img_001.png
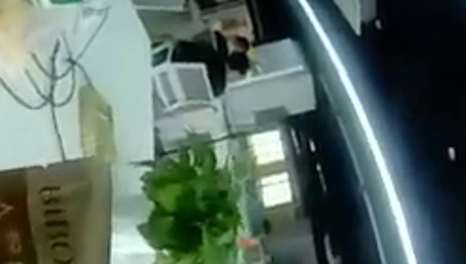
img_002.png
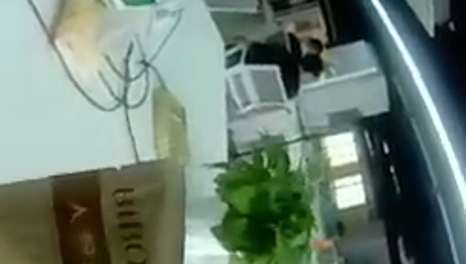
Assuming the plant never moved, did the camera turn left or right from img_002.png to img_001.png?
Right
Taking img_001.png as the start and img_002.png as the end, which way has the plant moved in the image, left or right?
Right
